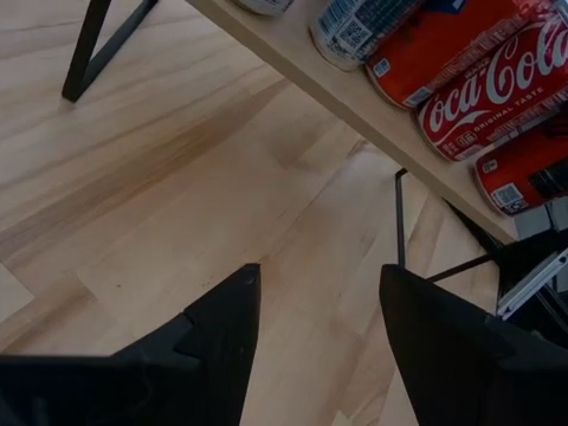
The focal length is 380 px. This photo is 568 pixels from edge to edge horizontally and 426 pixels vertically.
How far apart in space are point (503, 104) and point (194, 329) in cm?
30.0

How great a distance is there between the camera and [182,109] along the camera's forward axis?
38.2 centimetres

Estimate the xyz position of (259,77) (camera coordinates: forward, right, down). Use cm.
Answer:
(48.6, -3.1, -17.1)

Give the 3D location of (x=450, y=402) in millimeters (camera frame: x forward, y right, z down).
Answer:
(69, 30, 35)

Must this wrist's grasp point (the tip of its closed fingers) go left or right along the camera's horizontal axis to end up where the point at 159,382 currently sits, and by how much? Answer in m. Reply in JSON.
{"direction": "left", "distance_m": 0.025}

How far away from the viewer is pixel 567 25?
0.257 metres

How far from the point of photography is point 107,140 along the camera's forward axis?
0.317 metres

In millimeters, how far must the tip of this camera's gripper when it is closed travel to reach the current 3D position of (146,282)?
210

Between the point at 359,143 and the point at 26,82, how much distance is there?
0.406m

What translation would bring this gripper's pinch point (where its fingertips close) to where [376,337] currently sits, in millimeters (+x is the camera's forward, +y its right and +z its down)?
(294, 87, 112)

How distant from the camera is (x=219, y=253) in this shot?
33.3cm

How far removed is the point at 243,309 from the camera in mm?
81

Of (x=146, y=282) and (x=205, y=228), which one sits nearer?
(x=146, y=282)

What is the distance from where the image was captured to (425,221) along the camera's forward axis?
1.902 ft

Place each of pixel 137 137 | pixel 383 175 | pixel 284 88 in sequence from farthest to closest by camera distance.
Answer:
pixel 383 175 → pixel 284 88 → pixel 137 137

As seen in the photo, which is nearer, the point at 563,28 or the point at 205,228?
the point at 563,28

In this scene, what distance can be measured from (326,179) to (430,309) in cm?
40.3

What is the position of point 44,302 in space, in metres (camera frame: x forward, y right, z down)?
(0.239, -0.150, 0.056)

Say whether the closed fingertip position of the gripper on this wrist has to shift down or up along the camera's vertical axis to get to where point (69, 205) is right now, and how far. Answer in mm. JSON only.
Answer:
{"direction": "up", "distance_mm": 26}

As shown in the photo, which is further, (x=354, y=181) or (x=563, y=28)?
(x=354, y=181)

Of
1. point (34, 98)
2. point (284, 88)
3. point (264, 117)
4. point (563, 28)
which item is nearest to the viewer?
point (563, 28)

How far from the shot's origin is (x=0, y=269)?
233mm

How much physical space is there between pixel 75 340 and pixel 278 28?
24.5cm

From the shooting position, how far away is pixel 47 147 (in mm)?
284

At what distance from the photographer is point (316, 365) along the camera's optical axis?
34.2 cm

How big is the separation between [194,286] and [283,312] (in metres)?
0.087

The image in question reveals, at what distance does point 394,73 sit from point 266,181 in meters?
0.169
